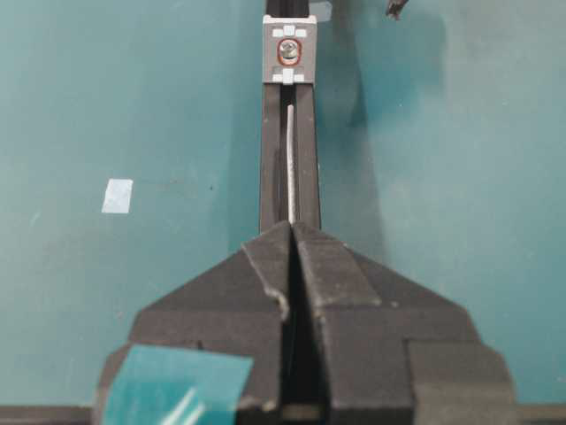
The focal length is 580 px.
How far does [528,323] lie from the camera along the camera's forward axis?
20.4cm

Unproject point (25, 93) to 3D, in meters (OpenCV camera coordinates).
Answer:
(-0.121, -0.061, 0.273)

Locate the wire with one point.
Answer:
(291, 163)

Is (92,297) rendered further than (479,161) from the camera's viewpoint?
No

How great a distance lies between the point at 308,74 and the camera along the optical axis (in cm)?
21.9

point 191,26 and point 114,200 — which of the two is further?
point 191,26

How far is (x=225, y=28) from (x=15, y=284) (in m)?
0.170

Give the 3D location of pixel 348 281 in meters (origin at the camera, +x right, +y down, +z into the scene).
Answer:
(0.012, 0.010, 0.099)

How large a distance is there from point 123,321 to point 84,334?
14 millimetres

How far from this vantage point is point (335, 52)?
0.966ft

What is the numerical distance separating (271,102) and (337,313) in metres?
0.144

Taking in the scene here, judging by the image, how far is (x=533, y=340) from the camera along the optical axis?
200 millimetres

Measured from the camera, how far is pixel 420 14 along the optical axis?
31.5cm

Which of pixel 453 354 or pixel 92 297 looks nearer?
pixel 453 354

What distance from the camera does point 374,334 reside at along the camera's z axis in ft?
0.265

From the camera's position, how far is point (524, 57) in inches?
11.56

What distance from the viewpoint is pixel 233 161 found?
0.248 meters

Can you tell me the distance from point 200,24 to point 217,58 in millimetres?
31
